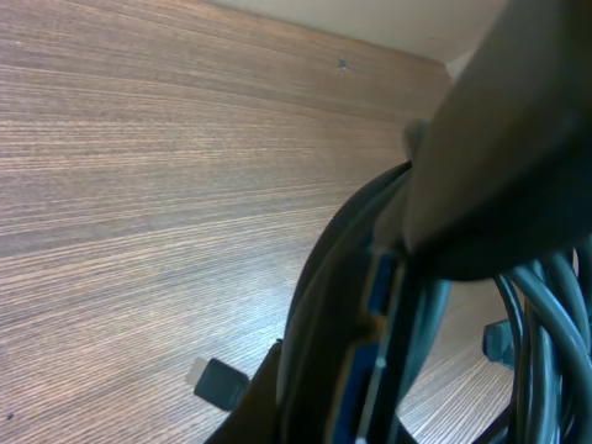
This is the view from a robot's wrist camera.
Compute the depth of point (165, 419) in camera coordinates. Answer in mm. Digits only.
278
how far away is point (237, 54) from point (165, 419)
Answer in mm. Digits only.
351
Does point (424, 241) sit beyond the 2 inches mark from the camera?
yep
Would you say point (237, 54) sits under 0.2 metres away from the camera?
nope
